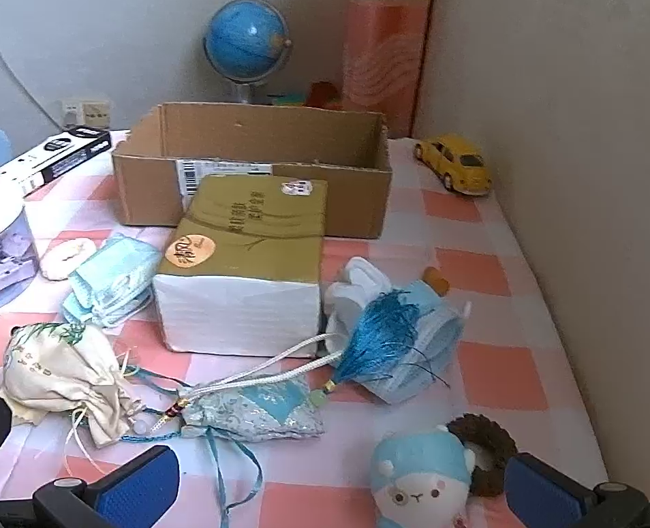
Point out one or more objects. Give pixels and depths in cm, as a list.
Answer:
- plush sheep [420, 483]: 19.6 cm

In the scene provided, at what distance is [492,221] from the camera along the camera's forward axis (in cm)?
47.2

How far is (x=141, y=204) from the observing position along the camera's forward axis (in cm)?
40.9

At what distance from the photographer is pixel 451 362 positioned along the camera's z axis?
311 mm

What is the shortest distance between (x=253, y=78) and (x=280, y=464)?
1.139 m

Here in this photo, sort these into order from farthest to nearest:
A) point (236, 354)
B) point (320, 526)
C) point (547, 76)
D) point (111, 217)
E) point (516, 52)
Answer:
1. point (516, 52)
2. point (111, 217)
3. point (547, 76)
4. point (236, 354)
5. point (320, 526)

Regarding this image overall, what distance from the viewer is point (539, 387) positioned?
299mm

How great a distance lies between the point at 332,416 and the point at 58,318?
0.208 meters

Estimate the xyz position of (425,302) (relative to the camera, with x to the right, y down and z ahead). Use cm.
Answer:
(6.3, 2.3, 31.5)

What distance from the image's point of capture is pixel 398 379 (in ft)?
0.889

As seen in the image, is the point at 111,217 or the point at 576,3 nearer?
the point at 576,3

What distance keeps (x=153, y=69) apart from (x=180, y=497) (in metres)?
1.371

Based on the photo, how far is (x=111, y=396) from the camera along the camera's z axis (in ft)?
0.764

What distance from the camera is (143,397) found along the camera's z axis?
27.8 cm

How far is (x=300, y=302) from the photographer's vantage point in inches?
11.14

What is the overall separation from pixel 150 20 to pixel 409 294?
1298 mm

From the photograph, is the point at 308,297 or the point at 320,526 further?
the point at 308,297

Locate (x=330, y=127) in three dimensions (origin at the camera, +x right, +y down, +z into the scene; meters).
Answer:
(0.005, -0.138, 0.500)
